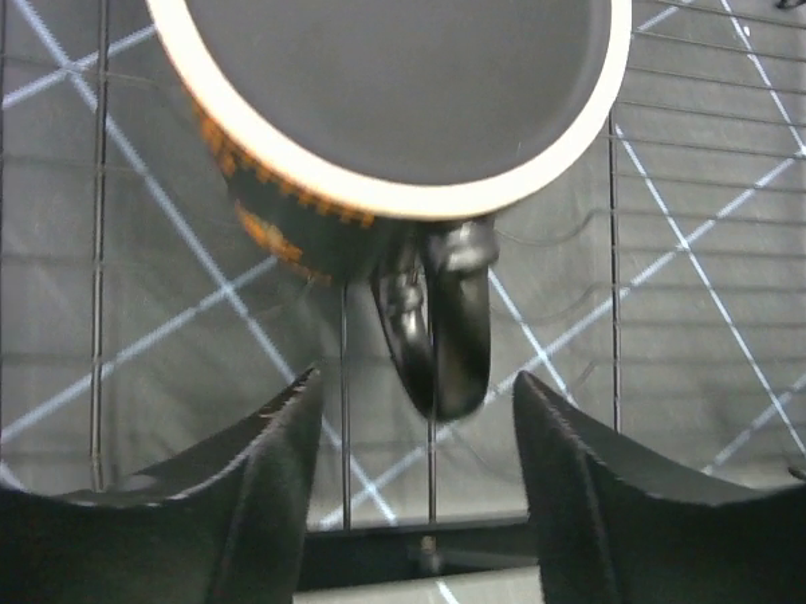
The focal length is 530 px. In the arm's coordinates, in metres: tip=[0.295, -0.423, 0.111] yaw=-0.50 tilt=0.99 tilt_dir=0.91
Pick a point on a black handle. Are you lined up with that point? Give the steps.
Black handle: pixel (444, 363)
Spot straight below the gripper: (369, 383)
Gap right in the image ~ 0.004 m
Gap up in the image ~ 0.007 m
Image right, in the arm's axes = (cos(yaw), sin(yaw)) = (cos(-0.50), sin(-0.50)) = (0.878, -0.479)
Image up, in the arm's axes = (-sin(yaw), cos(yaw)) = (0.479, 0.878)
Move = gap right * image right + gap up * image up = 0.004 * (0.878, -0.479) + 0.007 * (0.479, 0.878) = (0.007, 0.004) m
Target = tip + move = (0.295, -0.423) + (0.007, 0.004) = (0.302, -0.419) m
Length of the move = sqrt(0.007**2 + 0.004**2) = 0.008 m
Lined up (within 0.02 m)? 0.008 < 0.02, so yes
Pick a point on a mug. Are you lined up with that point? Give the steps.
Mug: pixel (372, 128)
Spot straight below the gripper: (369, 383)
Gap right in the image ~ -0.020 m
Gap up in the image ~ 0.054 m
Image right, in the arm's axes = (cos(yaw), sin(yaw)) = (cos(-0.50), sin(-0.50)) = (0.878, -0.479)
Image up, in the arm's axes = (-sin(yaw), cos(yaw)) = (0.479, 0.878)
Move = gap right * image right + gap up * image up = -0.020 * (0.878, -0.479) + 0.054 * (0.479, 0.878) = (0.008, 0.057) m
Target = tip + move = (0.295, -0.423) + (0.008, 0.057) = (0.303, -0.366) m
Length of the move = sqrt(0.008**2 + 0.057**2) = 0.058 m
Lined up (within 0.02 m)? 0.058 >= 0.02, so no
